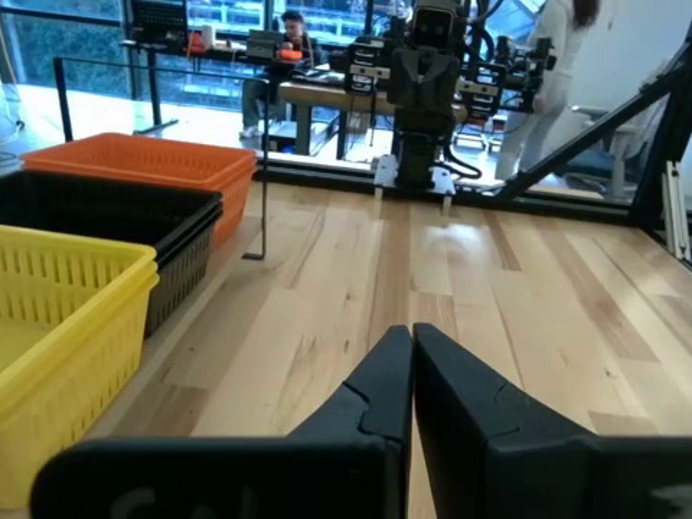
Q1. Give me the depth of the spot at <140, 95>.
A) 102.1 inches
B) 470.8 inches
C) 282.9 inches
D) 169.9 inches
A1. D) 169.9 inches

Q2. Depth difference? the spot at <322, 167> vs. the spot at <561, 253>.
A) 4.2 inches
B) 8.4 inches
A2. B) 8.4 inches

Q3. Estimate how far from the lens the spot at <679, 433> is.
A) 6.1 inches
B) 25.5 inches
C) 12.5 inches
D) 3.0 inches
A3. C) 12.5 inches

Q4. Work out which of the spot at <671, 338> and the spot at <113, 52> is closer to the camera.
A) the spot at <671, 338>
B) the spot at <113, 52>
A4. A) the spot at <671, 338>

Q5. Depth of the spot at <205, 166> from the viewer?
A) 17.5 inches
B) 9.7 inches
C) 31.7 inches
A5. A) 17.5 inches

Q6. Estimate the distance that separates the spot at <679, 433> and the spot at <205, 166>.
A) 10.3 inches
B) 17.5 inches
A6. B) 17.5 inches

